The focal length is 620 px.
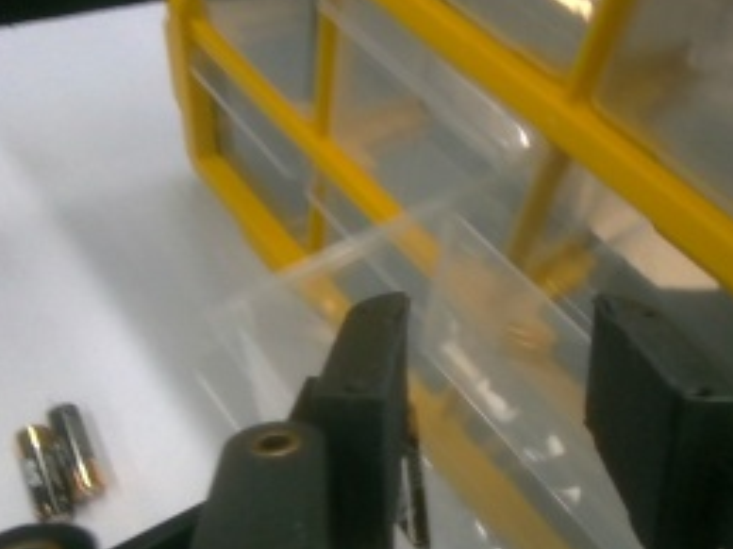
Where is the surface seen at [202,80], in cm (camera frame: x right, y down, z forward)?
(-9.4, -11.2, 37.7)

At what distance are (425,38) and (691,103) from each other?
0.309 ft

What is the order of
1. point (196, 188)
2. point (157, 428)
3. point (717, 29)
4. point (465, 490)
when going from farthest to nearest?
1. point (196, 188)
2. point (157, 428)
3. point (465, 490)
4. point (717, 29)

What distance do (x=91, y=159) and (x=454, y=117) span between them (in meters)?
0.319

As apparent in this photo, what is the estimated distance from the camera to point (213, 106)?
1.341 feet

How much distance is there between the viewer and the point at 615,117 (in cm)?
17.0

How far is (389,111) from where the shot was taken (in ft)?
0.850

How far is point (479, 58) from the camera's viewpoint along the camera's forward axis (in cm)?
19.7

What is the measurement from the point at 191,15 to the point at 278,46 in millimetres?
82

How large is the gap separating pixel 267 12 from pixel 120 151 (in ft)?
0.653

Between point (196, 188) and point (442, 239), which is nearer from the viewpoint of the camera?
point (442, 239)

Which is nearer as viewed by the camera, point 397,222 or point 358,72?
point 397,222

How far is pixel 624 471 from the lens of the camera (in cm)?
8.2

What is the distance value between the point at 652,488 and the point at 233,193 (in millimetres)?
372

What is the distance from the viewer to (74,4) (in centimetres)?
55.9

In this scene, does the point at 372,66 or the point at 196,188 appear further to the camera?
the point at 196,188

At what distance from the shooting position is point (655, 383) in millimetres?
72

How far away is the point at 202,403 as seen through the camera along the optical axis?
13.32 inches

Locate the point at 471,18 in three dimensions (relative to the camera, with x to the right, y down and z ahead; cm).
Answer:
(3.5, -8.5, 20.3)

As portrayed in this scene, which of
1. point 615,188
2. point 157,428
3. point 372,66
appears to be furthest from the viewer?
point 157,428

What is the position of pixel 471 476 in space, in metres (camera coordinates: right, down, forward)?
(0.053, 0.102, 0.301)

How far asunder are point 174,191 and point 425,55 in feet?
0.877

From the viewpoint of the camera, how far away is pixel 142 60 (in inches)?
21.00
